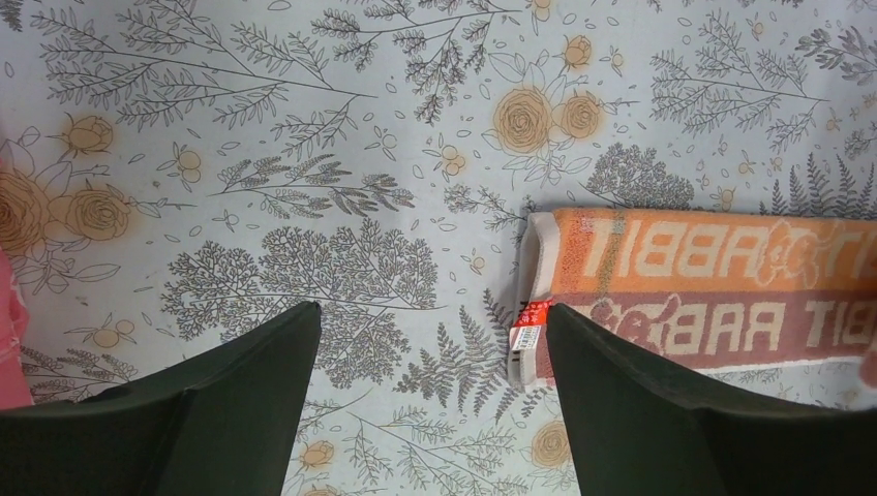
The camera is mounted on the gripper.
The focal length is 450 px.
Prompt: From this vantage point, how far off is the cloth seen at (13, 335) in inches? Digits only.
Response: 8.3

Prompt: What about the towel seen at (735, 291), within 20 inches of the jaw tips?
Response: Yep.

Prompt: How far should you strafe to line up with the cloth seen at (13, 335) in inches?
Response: left 8.0

